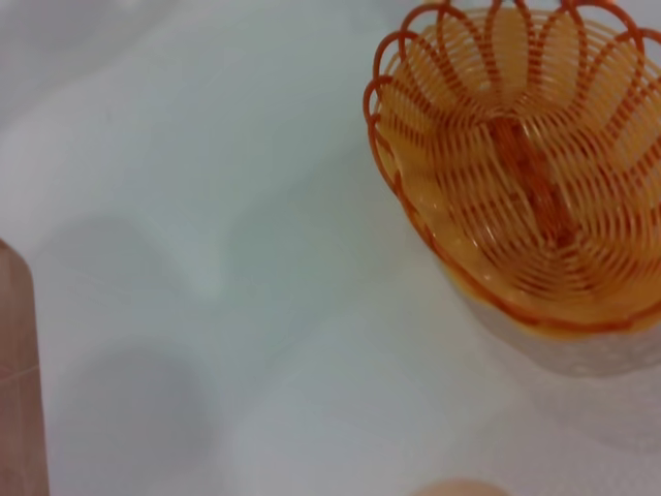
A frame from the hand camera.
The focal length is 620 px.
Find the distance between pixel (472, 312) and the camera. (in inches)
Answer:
11.4in
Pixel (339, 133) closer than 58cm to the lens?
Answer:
Yes
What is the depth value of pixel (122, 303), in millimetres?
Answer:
318mm
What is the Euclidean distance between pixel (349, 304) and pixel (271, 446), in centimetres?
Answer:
7.4cm
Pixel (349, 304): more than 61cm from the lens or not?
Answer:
No
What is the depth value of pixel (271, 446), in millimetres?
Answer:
268mm
